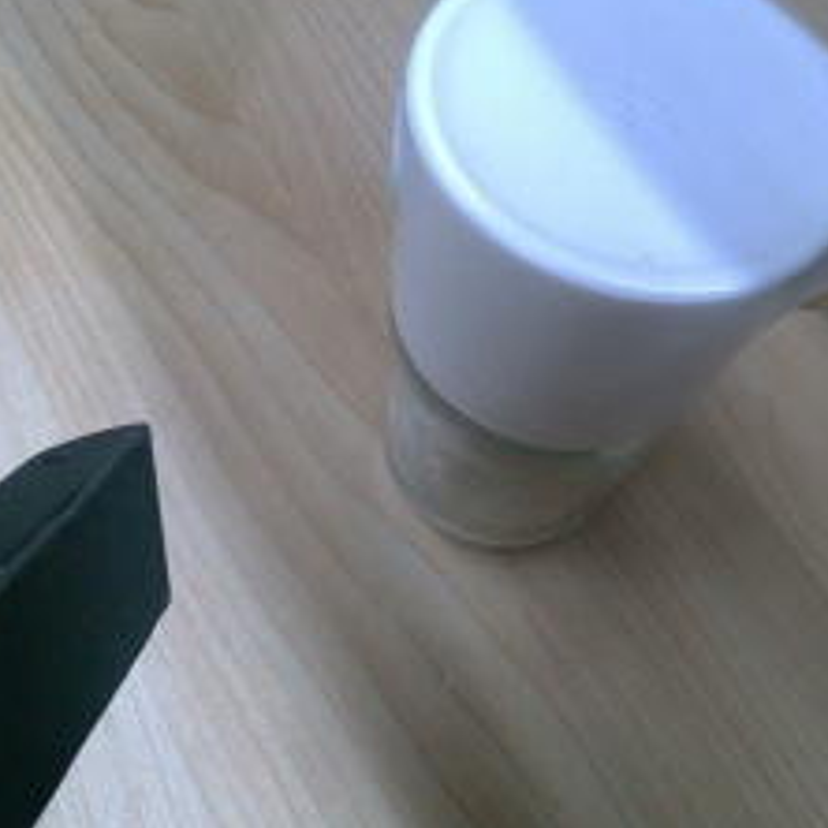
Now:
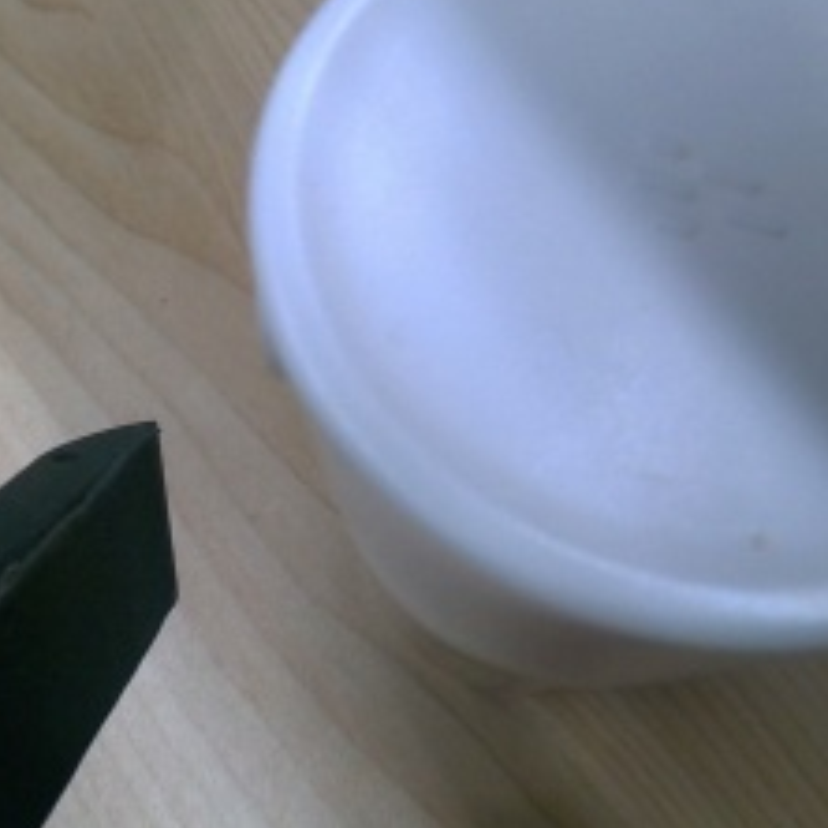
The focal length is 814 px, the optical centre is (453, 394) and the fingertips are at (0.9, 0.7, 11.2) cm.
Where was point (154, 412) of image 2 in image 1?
[217, 324]
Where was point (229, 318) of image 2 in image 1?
[282, 259]
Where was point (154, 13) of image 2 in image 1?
[235, 17]
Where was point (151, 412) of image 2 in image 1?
[214, 323]
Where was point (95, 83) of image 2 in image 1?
[183, 67]
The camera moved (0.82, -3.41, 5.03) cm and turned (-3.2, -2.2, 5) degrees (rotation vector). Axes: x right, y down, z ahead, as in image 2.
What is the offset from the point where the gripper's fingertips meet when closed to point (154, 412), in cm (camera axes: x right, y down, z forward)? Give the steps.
Match in image 1: (217, 324)
Lens distortion: small
With the camera's turn undone = (217, 324) rotated by (3.2, 2.2, -5) degrees = (242, 298)
Parallax in y = 298 - 412 = -114 px
Pixels from centre = 298 - 394 = -96 px
Depth = (focal length × move down - pixels from centre × move ahead) / parallax = (814 × (-3.41) - (-96) × 5.03) / (-114) = (-2775.74 - (-482.88)) / (-114) = -2292.86 / (-114) = 20.1 cm
Right of the camera = (x - centre x) × depth / focal length = (154 - 453) × 20.1 / 814 = -7.4 cm
Down from the camera = (y - centre y) × depth / focal length = (412 - 394) × 20.1 / 814 = 0.4 cm
Offset = (right, down, depth) - fingertips = (-7.4, 0.4, 20.1) - (0.9, 0.7, 11.2) = (-8.3, -0.3, 8.9) cm
Between the fingers? no
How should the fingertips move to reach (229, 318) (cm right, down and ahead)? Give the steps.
Match in image 1: (282, 259)
Lens distortion: small
With the camera's turn undone = (282, 259) rotated by (3.2, 2.2, -5) degrees = (300, 227)
Parallax in y = 227 - 318 = -91 px
Pixels from centre = 227 - 394 = -167 px
Depth = (focal length × move down - pixels from centre × move ahead) / parallax = (814 × (-3.41) - (-167) × 5.03) / (-91) = (-2775.74 - (-840.01)) / (-91) = -1935.73 / (-91) = 21.3 cm
Right of the camera = (x - centre x) × depth / focal length = (229 - 453) × 21.3 / 814 = -5.9 cm
Down from the camera = (y - centre y) × depth / focal length = (318 - 394) × 21.3 / 814 = -2.0 cm
Offset = (right, down, depth) - fingertips = (-5.9, -2.0, 21.3) - (0.9, 0.7, 11.2) = (-6.8, -2.7, 10.1) cm
Between the fingers? no
